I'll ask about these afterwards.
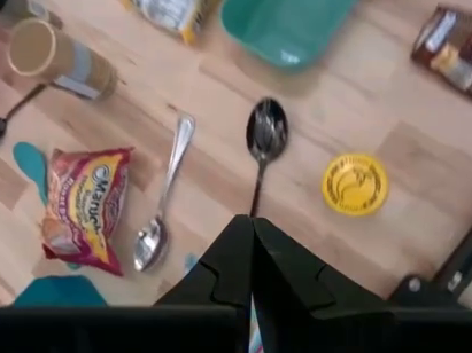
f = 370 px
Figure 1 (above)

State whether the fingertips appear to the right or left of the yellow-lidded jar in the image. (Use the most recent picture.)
left
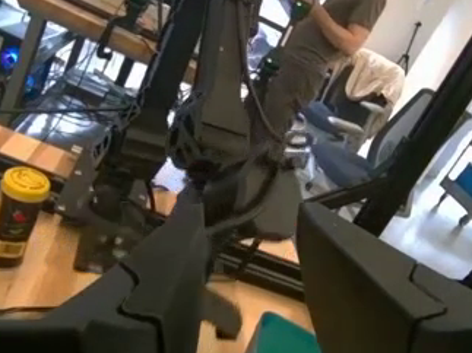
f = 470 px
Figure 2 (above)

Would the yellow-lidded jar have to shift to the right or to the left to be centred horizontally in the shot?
right
